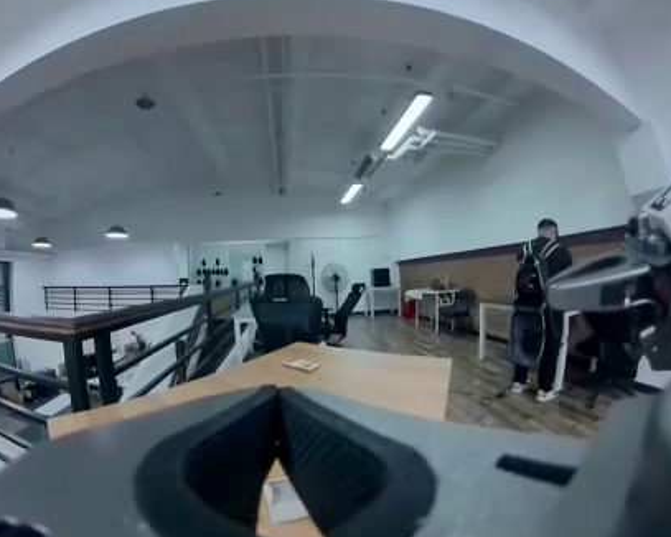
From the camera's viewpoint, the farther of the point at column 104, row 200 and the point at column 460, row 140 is the point at column 104, row 200.
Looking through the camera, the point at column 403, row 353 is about 3.5 meters away.
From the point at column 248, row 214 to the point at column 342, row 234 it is 2.2 meters.
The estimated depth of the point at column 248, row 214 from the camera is 5.1 meters.
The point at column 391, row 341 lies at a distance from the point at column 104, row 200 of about 6.7 meters.
